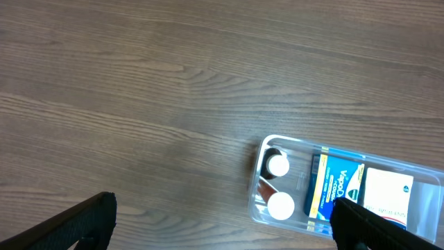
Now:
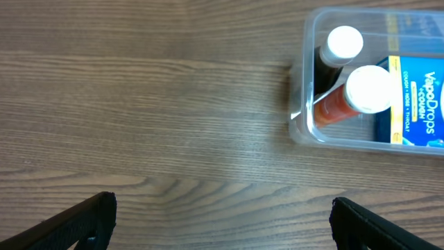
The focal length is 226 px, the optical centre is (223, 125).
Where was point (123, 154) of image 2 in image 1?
[131, 192]
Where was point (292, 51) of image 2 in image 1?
[260, 133]
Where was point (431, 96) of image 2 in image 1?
[341, 187]
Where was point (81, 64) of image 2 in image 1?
[107, 121]
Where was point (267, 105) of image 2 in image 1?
[236, 171]
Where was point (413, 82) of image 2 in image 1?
[331, 176]
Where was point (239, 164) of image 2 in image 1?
[211, 210]
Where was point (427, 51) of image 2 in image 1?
[344, 157]
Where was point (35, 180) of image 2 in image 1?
[67, 202]
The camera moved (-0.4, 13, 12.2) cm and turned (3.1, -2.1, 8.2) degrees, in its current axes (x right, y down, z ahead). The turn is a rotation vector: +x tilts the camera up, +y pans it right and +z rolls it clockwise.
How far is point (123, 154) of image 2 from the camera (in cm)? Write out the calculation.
Match in image 1: (131, 192)
Lens distortion: small
Without the rotation = (131, 192) rotated by (-3.1, 2.1, -8.2) degrees = (150, 217)
Shift in y = 217 − 154 = 63 px
Pixels from centre = 217 − 125 = 92 px
Depth = (focal length × move down − pixels from centre × move ahead) ÷ shift = (226 × 13 − 92 × 12.2) ÷ 63 = (2938 − 1122.4) ÷ 63 = 1815.6 ÷ 63 = 28.8 cm
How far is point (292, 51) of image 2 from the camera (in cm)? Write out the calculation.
Match in image 1: (260, 133)
Lens distortion: small
Without the rotation = (260, 133) rotated by (-3.1, 2.1, -8.2) degrees = (270, 139)
Shift in y = 139 − 51 = 88 px
Pixels from centre = 139 − 125 = 14 px
Depth = (focal length × move down − pixels from centre × move ahead) ÷ shift = (226 × 13 − 14 × 12.2) ÷ 88 = (2938 − 170.8) ÷ 88 = 2767.2 ÷ 88 = 31.4 cm
